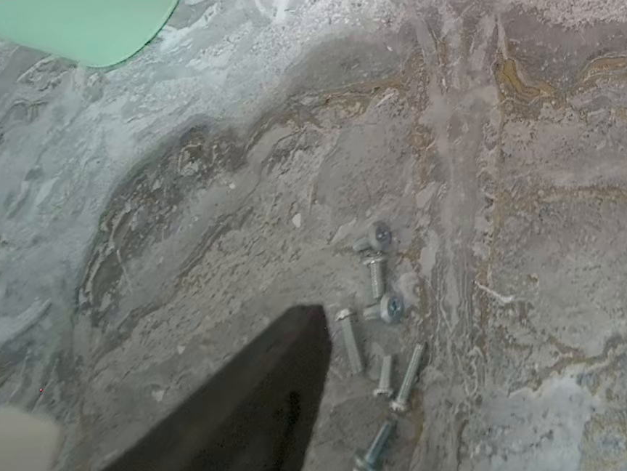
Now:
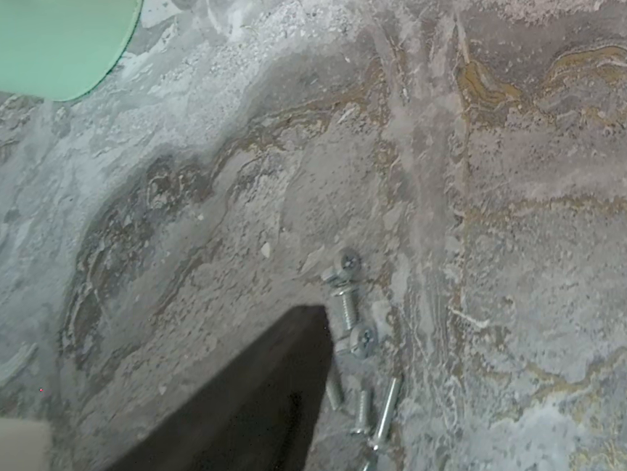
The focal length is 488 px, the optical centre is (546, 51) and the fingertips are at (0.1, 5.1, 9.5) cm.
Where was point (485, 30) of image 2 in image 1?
[524, 31]
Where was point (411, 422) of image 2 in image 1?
[432, 388]
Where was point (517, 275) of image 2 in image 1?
[543, 256]
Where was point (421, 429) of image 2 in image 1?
[441, 395]
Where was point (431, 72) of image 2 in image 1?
[470, 65]
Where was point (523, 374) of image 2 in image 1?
[544, 347]
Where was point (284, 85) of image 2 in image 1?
[325, 68]
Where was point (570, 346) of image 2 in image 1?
[589, 323]
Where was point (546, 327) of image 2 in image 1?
[568, 304]
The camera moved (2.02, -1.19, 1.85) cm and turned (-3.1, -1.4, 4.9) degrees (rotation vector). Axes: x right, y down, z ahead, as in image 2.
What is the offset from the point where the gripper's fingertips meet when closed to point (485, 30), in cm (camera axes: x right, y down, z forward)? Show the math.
In image 1: (524, 31)
Lens distortion: small
With the camera's turn undone = (524, 31) rotated by (3.1, 1.4, -4.9) degrees = (533, 6)
Parallax in x = 533 - 485 = 48 px
Pixels from centre = 533 - 546 = -13 px
Depth = (focal length × move right - pixels from centre × move ahead) / parallax = (488 × 2.02 - (-13) × 1.85) / 48 = (985.76 - (-24.05)) / 48 = 1009.81 / 48 = 21.0 cm
Right of the camera = (x - centre x) × depth / focal length = (485 - 546) × 21.0 / 488 = -2.6 cm
Down from the camera = (y - centre y) × depth / focal length = (30 - 51) × 21.0 / 488 = -0.9 cm
From the fingertips = (right, down, depth) - fingertips = (-2.6, -0.9, 21.0) - (0.1, 5.1, 9.5) = (-2.7, -6.0, 11.5) cm
Is that point where the fingertips would close? no
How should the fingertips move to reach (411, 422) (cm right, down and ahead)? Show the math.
In image 1: (432, 388)
Lens distortion: small
With the camera's turn undone = (432, 388) rotated by (3.1, 1.4, -4.9) degrees = (475, 357)
Parallax in y = 357 - 422 = -65 px
Pixels from centre = 357 - 51 = 306 px
Depth = (focal length × move down - pixels from centre × move ahead) / parallax = (488 × (-1.19) - 306 × 1.85) / (-65) = (-580.72 - 566.1) / (-65) = -1146.82 / (-65) = 17.6 cm
Right of the camera ≈ -4.9 cm
Down from the camera ≈ 12.5 cm
From the fingertips = (right, down, depth) - fingertips = (-4.9, 12.5, 17.6) - (0.1, 5.1, 9.5) = (-5.0, 7.4, 8.1) cm
Is that point where the fingertips would close? no
